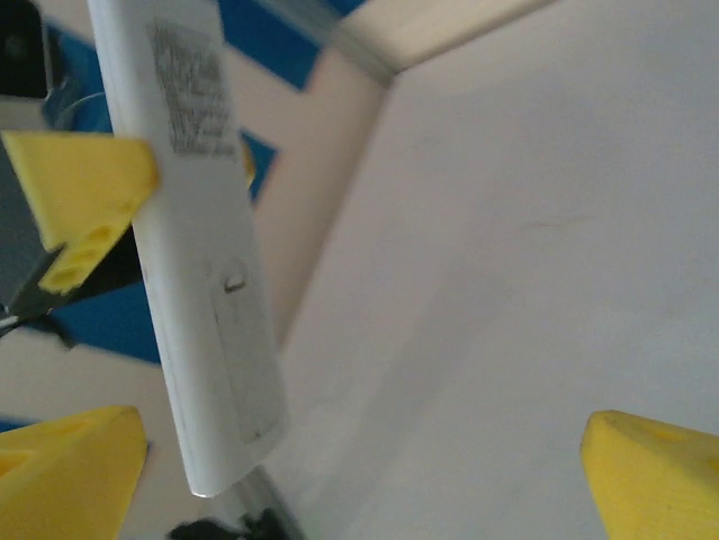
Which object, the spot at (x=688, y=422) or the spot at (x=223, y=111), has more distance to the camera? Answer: Out of the spot at (x=688, y=422) and the spot at (x=223, y=111), the one further from the camera is the spot at (x=688, y=422).
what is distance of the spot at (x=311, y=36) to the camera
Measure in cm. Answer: The range from the camera to the spot at (x=311, y=36) is 78.3cm.
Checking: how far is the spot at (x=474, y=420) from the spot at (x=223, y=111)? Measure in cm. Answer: A straight line from the spot at (x=474, y=420) to the spot at (x=223, y=111) would be 33.5cm long.
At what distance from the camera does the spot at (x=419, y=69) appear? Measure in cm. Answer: The spot at (x=419, y=69) sits 74.4cm from the camera.
